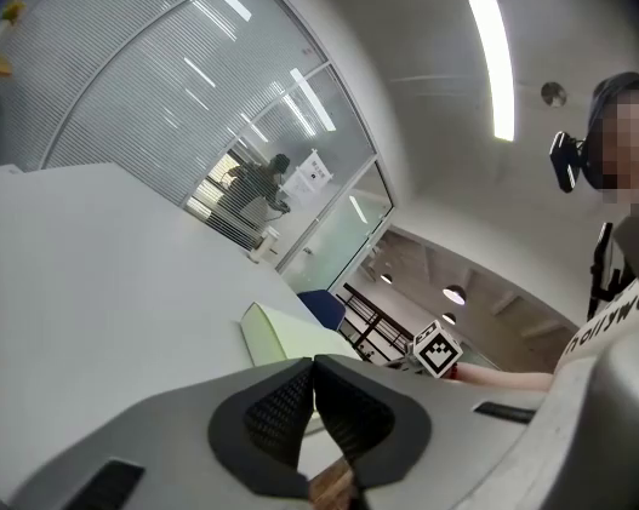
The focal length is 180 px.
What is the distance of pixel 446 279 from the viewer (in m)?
4.970

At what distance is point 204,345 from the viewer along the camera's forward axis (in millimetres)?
219

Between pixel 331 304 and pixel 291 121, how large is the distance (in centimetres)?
146.8

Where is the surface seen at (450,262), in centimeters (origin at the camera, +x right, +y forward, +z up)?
(366.2, 459.8, -14.9)

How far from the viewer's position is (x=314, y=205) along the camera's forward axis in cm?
178.3

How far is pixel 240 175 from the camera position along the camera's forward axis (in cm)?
125.0

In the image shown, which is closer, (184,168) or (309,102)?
(184,168)

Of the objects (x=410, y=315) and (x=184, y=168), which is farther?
(x=410, y=315)

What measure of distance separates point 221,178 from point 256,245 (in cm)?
72.1

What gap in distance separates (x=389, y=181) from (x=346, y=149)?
0.885 m

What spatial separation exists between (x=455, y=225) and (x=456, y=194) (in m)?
0.584

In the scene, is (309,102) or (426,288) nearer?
(309,102)

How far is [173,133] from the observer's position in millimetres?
856

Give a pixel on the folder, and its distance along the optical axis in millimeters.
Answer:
(281, 334), 308 millimeters

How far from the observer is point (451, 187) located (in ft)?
8.290

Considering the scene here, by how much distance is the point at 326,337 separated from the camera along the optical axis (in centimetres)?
48.3

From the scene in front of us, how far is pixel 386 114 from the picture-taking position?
1764 millimetres

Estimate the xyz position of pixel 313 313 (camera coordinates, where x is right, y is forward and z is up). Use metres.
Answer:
(-0.041, 1.311, -0.432)
